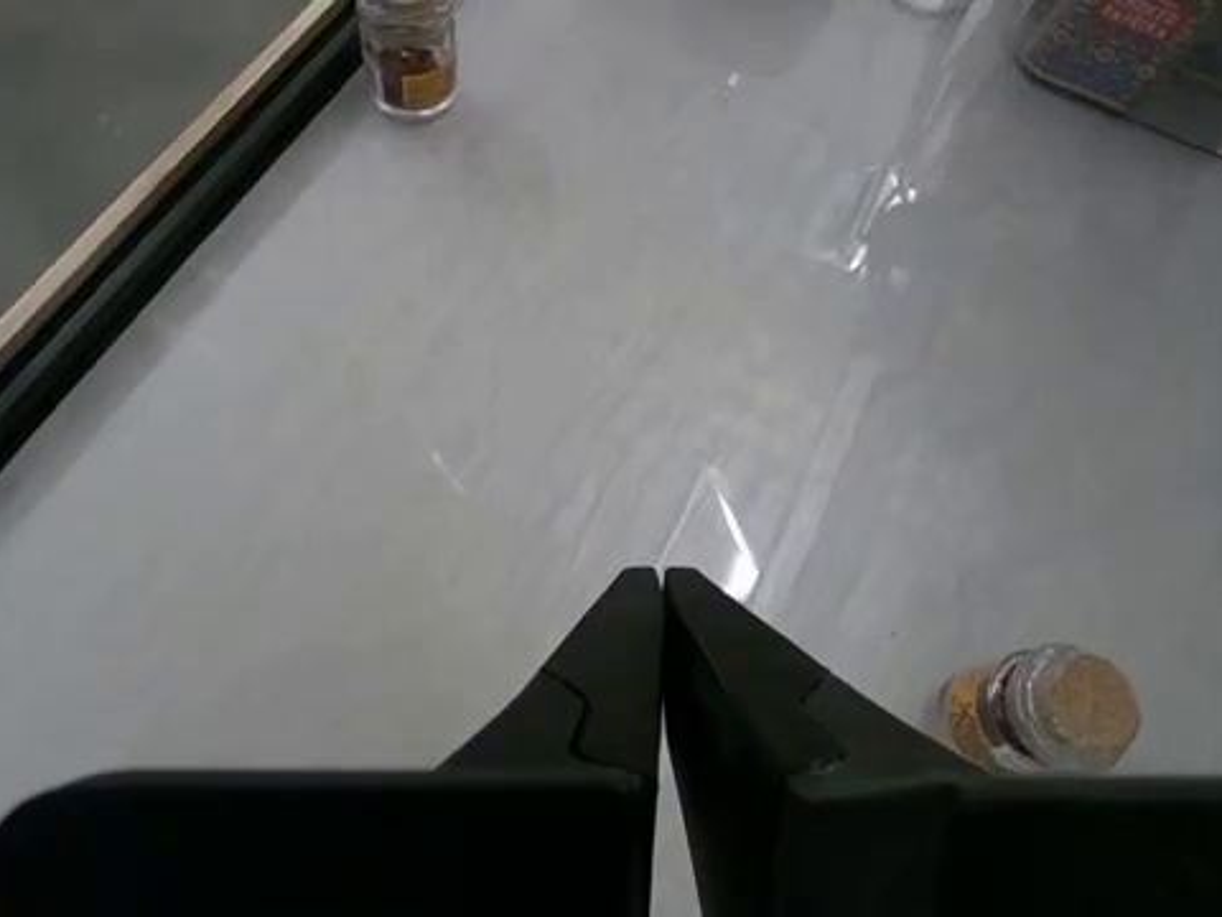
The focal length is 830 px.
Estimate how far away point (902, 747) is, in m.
0.061
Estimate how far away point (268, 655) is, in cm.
28.8
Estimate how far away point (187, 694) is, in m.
0.281
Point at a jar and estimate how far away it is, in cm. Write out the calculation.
Location: (423, 90)
Edges: (368, 61), (454, 56)
Apparent size = √((454 - 368)² + (61 - 56)²) = 86 px
Actual size ≈ 3.8 cm
Depth = focal length × actual size / apparent size = 830 × 3.8 / 86 = 36.7 cm
